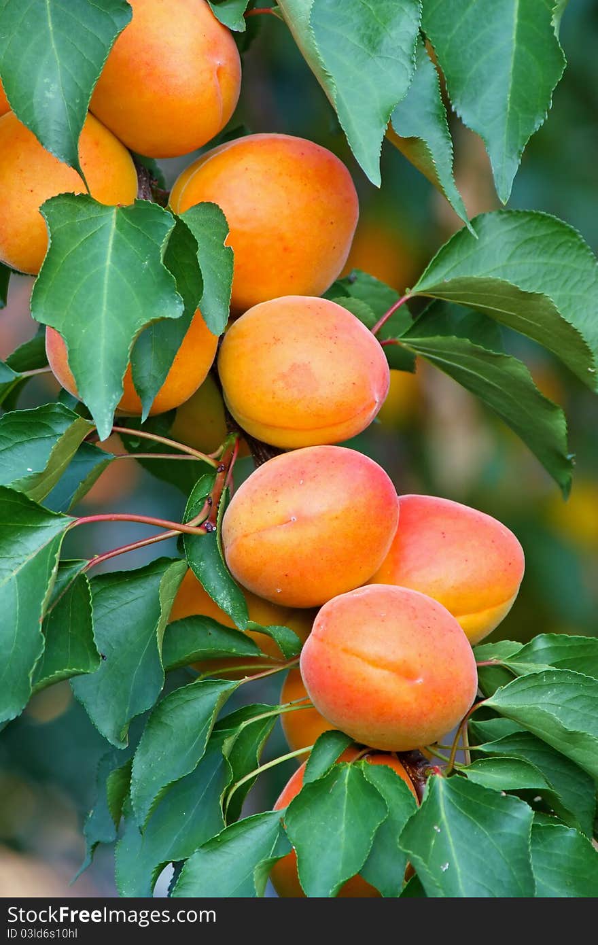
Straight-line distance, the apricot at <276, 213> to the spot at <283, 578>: 10.5 centimetres.
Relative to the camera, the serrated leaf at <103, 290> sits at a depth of 39.0 centimetres.
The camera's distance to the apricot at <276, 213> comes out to 43.4 centimetres.
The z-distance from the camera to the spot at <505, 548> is 43.8 centimetres.
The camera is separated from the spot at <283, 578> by 40.8 centimetres.
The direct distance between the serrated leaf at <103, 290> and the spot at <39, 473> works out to 5.7 centimetres.
